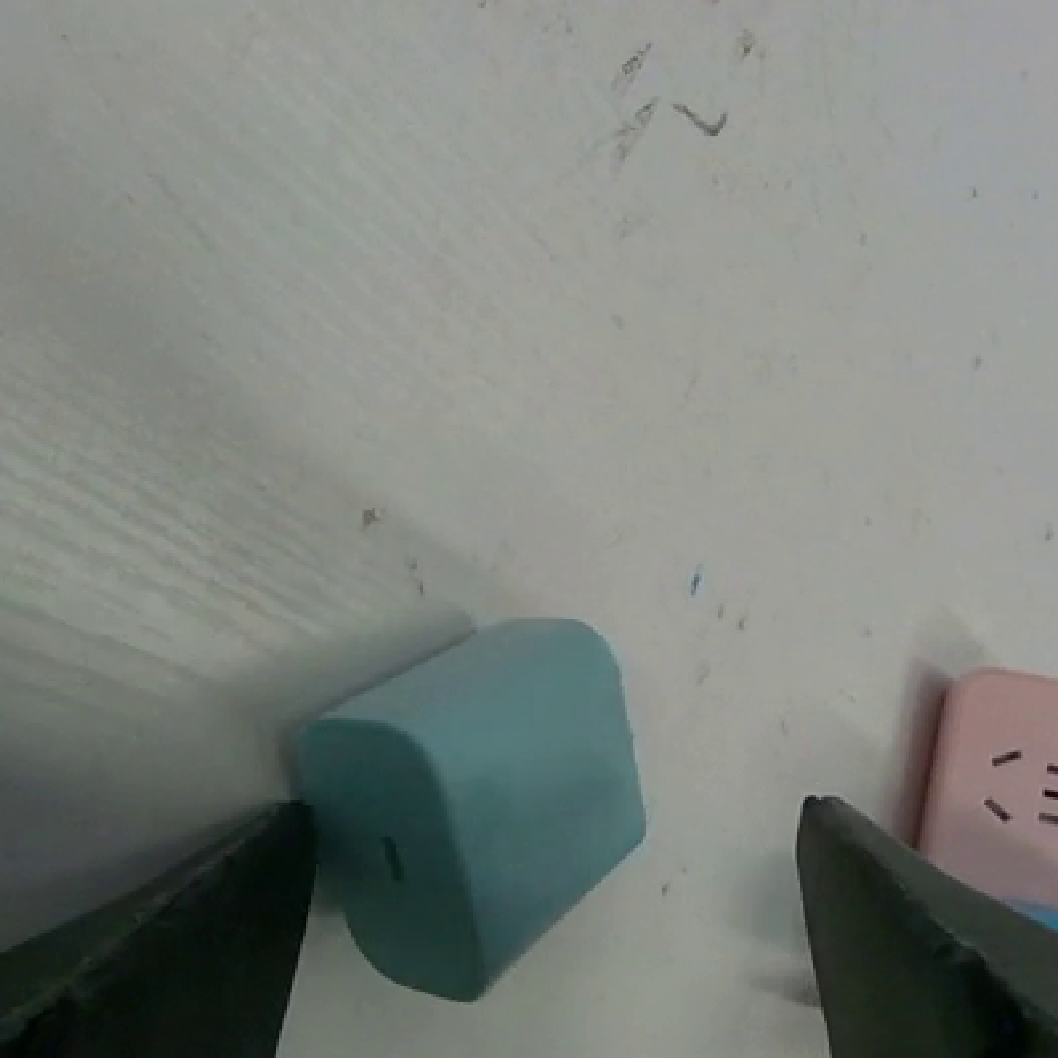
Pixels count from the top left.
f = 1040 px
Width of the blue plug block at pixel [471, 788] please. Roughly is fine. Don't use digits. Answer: five centimetres
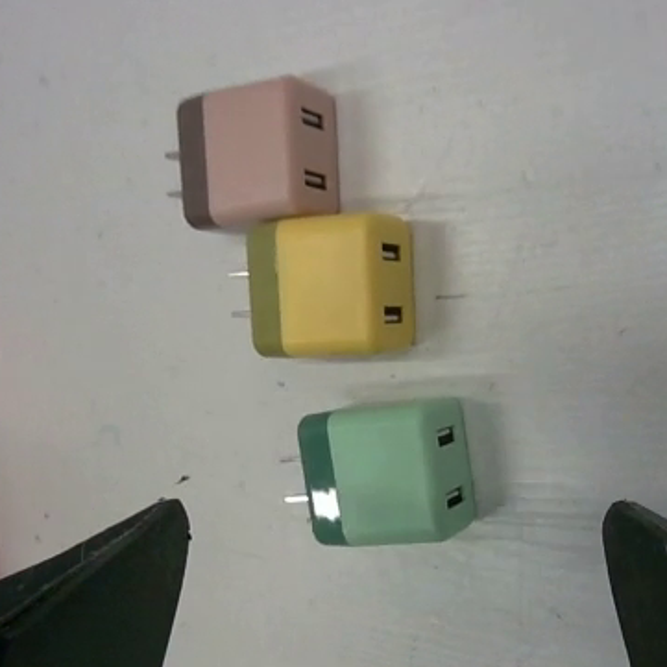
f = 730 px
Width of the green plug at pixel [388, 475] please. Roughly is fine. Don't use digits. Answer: five centimetres
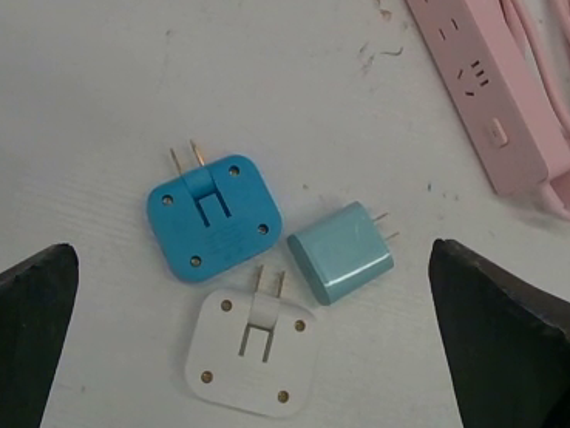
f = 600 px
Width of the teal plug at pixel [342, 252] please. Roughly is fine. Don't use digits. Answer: five centimetres
